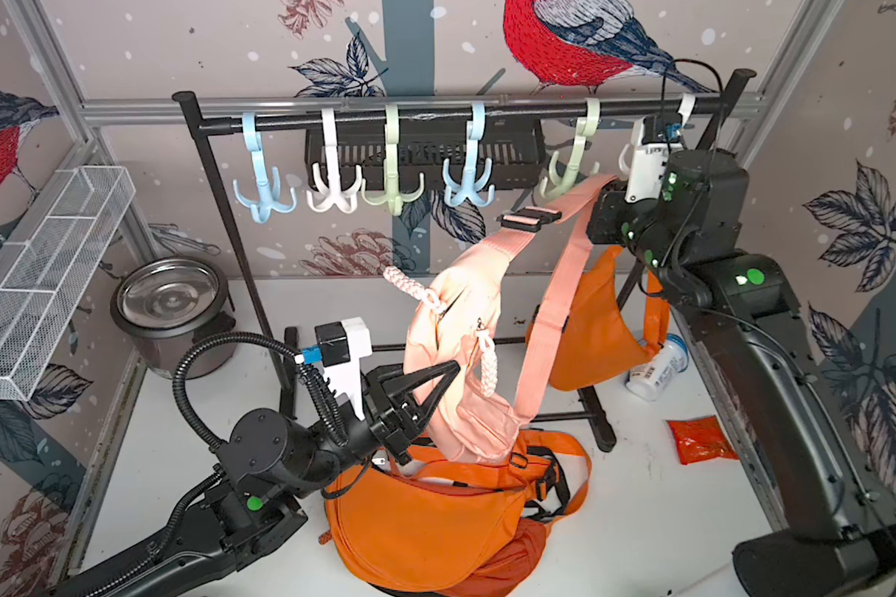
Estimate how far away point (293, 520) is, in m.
0.513
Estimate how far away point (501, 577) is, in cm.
79.3
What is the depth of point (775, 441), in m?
0.450
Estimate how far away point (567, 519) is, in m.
0.865
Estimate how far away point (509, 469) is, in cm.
91.0
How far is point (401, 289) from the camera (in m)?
0.515
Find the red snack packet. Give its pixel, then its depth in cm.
(697, 439), 94.5 cm
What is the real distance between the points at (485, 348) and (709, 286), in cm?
20.3
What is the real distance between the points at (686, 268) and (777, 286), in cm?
7.3
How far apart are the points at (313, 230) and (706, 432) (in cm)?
86.5
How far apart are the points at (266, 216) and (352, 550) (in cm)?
48.0
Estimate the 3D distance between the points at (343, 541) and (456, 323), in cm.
43.2
